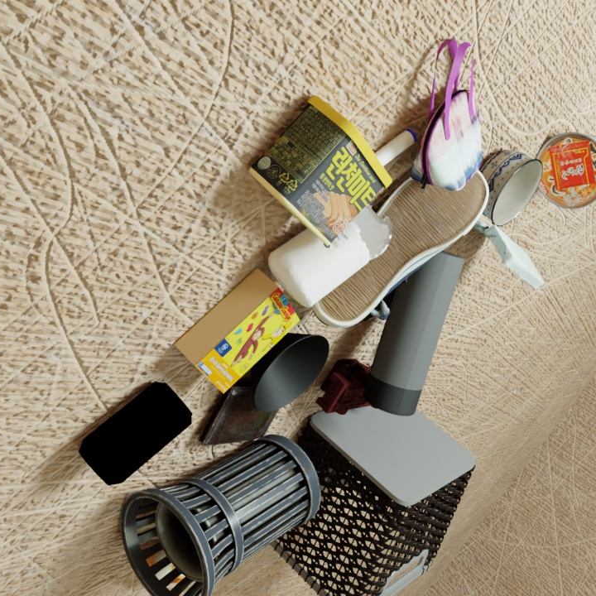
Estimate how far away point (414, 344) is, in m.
1.067
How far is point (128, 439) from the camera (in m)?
0.803
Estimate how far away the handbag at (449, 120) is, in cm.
90.9
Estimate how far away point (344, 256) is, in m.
0.848
